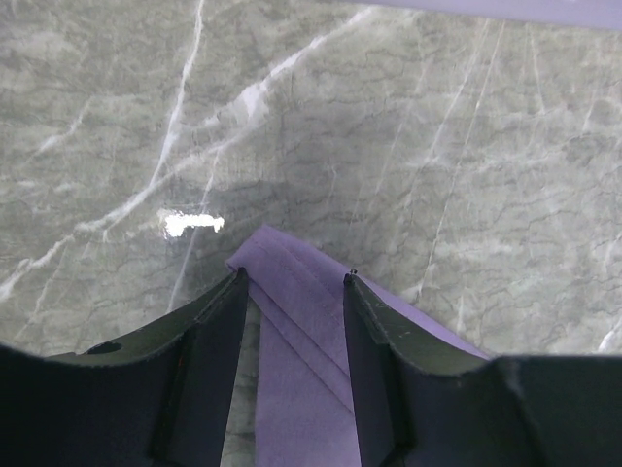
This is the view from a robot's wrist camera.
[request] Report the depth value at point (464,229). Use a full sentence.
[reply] The distance from the camera to point (464,229) is 6.7 in.
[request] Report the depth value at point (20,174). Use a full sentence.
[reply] The distance from the camera to point (20,174) is 5.5 in.
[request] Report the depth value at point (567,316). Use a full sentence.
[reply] The distance from the camera to point (567,316) is 7.1 in.
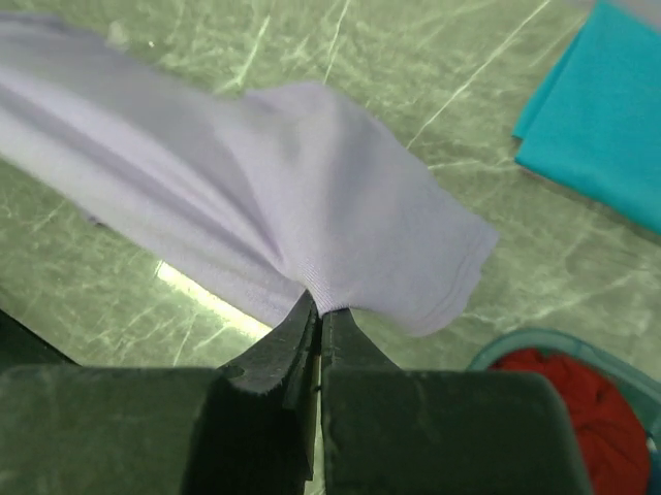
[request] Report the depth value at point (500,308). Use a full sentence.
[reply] The distance from the camera to point (500,308) is 18.5 in.
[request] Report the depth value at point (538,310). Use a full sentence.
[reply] The distance from the camera to point (538,310) is 18.3 in.
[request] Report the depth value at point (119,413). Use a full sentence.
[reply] The distance from the camera to point (119,413) is 1.2 in.
